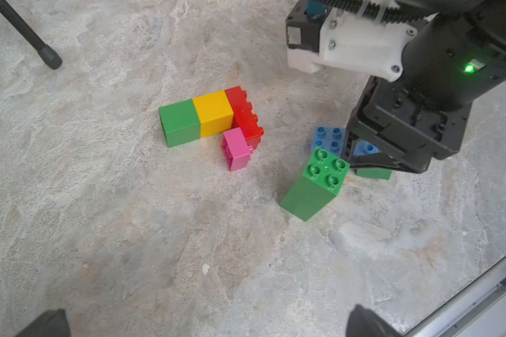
Question: Is the yellow brick @ x=213, y=105 less than 60 mm in width?
Answer: Yes.

Question: What 3D move in camera directions (left/right, up/down, forward/back) takes the yellow brick @ x=213, y=105 to the position of the green brick @ x=317, y=186? Give it in millimetres.
Answer: Right 84 mm, down 72 mm, back 78 mm.

